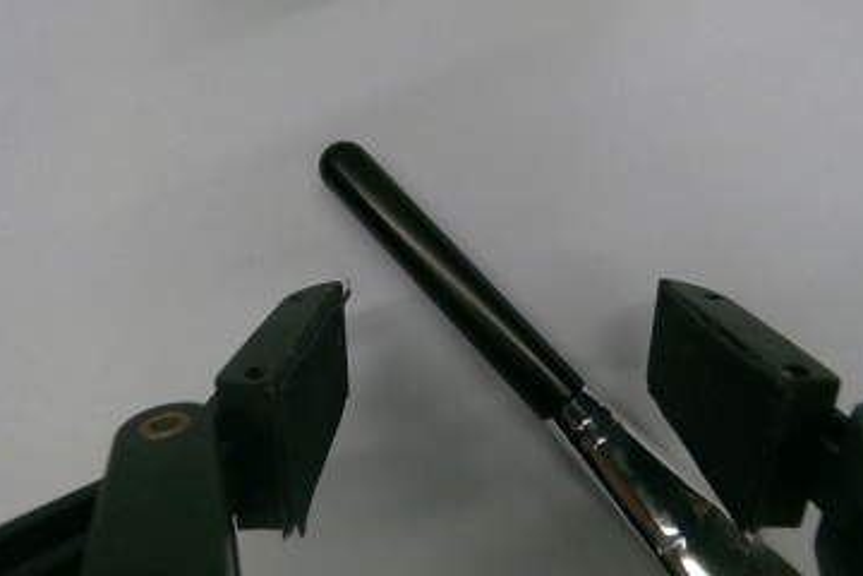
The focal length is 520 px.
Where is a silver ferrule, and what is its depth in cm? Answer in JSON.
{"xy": [698, 546], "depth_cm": 9.3}
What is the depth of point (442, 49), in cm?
12.2
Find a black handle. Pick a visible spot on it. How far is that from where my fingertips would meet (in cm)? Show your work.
Where the fingertips would meet: pixel (491, 322), depth ≈ 11.4 cm
Black handle: pixel (507, 342), depth ≈ 10.6 cm
Forward = object depth - fingertip depth = 10.6 - 11.4 = -0.8 cm
Right of the fingertips ≈ 0.3 cm
Down from the fingertips ≈ 0.3 cm
Total distance = √(forward² + right² + down²) = √((-0.8)² + 0.3² + 0.3²) = 0.9 cm
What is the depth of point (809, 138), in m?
0.11
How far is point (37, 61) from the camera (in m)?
0.13
